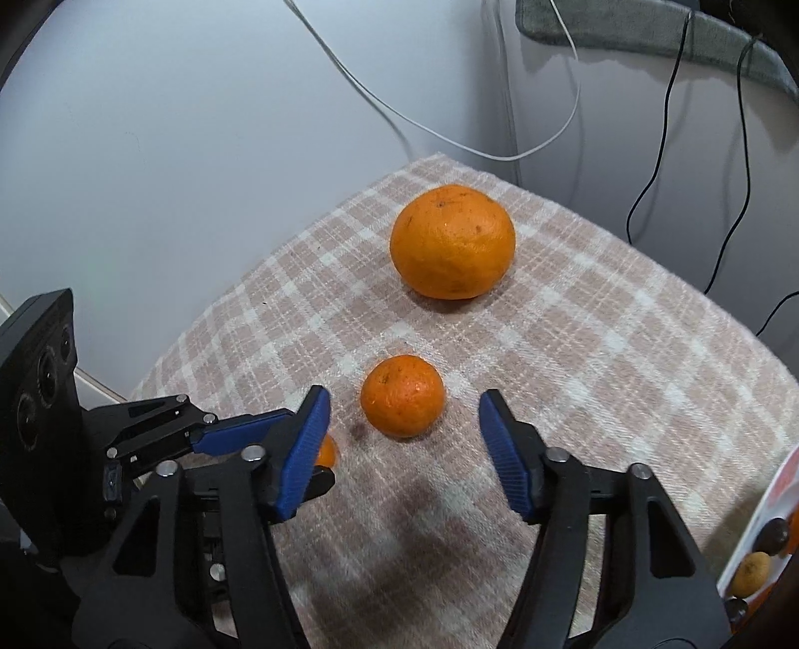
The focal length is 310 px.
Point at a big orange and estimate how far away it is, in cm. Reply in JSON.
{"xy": [453, 239], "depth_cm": 14.9}
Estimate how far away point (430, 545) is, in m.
0.110
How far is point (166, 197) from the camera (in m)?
0.185
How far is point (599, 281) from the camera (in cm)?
16.2
